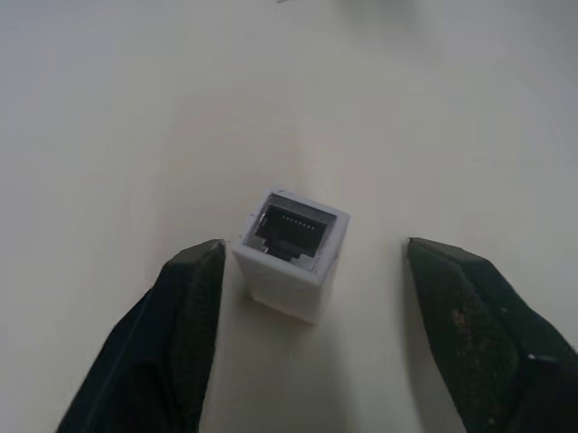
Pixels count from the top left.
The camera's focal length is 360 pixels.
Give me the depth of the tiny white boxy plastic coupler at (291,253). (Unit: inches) Approx. 3.1 in.
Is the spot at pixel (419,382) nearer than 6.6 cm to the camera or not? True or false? False.
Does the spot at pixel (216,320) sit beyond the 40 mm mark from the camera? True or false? True.
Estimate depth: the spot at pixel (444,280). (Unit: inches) Approx. 3.1 in.
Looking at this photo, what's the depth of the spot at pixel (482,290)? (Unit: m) Approx. 0.067 m.
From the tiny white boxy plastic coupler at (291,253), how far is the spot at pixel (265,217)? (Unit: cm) Approx. 1.0 cm.
